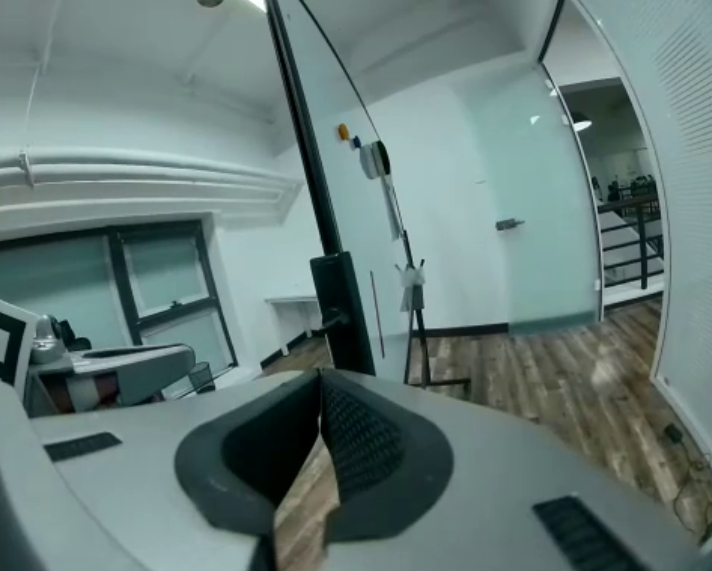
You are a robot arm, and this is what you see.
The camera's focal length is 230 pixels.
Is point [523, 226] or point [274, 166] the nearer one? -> Point [523, 226].
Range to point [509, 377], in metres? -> ~1.5 metres.
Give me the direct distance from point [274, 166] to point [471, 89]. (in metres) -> ~2.5 metres.
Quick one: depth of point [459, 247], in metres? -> ~2.0 metres.
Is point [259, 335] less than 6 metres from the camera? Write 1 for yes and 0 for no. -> 1
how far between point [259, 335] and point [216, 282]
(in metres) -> ~0.8 metres.
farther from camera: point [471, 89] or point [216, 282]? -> Point [216, 282].
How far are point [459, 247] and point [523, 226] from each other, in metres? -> ~0.6 metres.
